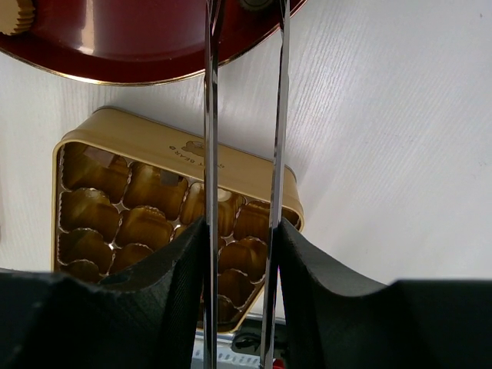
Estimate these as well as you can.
**Question:** Estimate the distance from the fingertips to the plate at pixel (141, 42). (in m) Just the number.
**Answer:** 0.144

**Question:** Estimate the distance from the fingertips to the tan round at pixel (16, 11). (in m) Just the number.
**Answer:** 0.184

